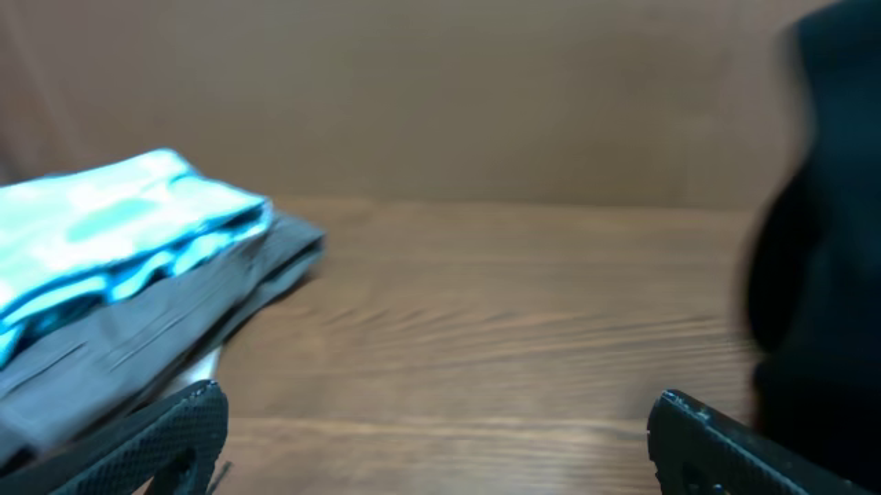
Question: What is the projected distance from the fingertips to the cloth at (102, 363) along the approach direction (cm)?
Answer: The forward offset of the cloth at (102, 363) from the gripper's fingertips along the gripper's axis is 12.4 cm.

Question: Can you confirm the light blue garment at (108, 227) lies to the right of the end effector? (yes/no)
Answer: no

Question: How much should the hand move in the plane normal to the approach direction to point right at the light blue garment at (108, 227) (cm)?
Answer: The sideways and vertical offset from the gripper's axis to the light blue garment at (108, 227) is 23.7 cm to the left and 5.2 cm down.

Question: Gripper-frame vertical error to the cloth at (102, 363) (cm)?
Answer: The gripper's vertical error to the cloth at (102, 363), expressed in its own frame, is 9.5 cm down.

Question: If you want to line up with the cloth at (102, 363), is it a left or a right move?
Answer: For alignment with the cloth at (102, 363), the direction of travel is left.

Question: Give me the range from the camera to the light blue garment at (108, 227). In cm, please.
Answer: As far as I can tell, the light blue garment at (108, 227) is 31.4 cm from the camera.

